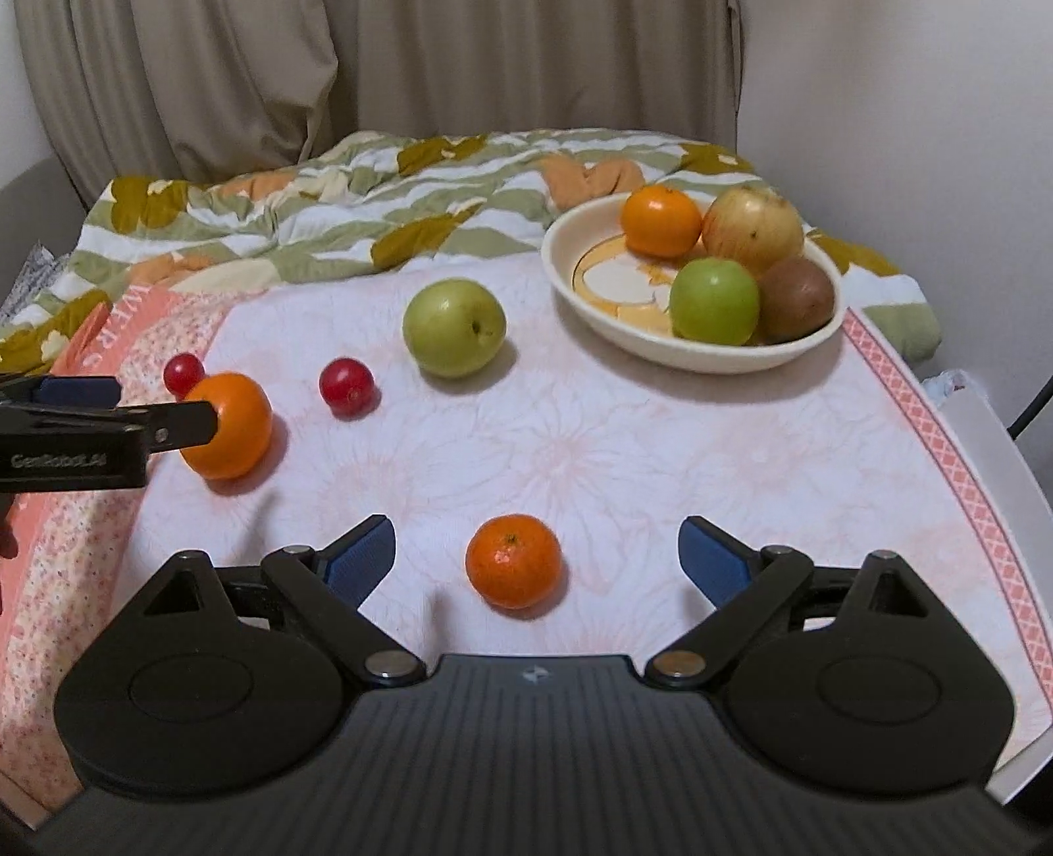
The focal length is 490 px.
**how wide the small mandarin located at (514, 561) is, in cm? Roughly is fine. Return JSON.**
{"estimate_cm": 4}

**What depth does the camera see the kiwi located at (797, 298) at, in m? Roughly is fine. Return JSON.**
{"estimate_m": 0.24}

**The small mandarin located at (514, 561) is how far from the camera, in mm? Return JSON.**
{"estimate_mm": 168}

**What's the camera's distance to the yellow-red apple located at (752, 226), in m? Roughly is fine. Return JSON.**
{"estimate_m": 0.27}

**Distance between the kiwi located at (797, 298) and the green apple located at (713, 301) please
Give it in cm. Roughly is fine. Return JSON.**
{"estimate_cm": 5}

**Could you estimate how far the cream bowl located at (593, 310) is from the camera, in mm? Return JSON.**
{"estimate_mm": 250}

